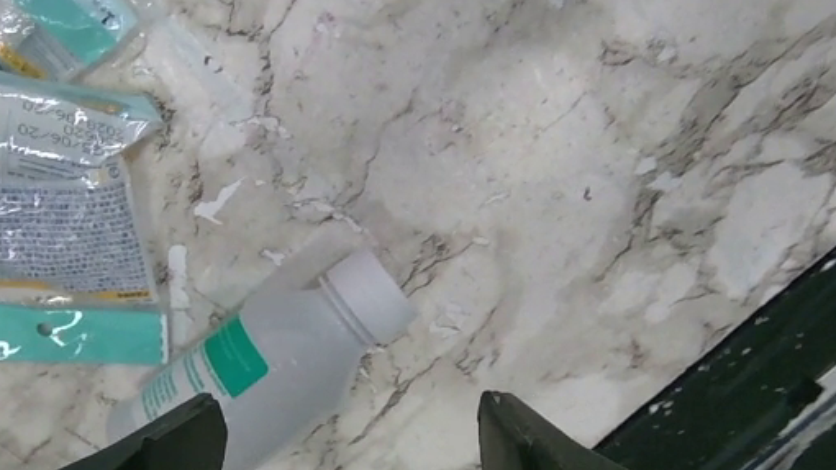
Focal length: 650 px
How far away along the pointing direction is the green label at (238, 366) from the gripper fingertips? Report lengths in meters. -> 0.03 meters.
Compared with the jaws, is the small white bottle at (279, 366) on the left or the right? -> Left.
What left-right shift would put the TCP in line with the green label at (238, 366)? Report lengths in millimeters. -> 34 millimeters left.
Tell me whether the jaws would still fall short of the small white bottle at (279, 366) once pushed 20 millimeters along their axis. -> Yes.
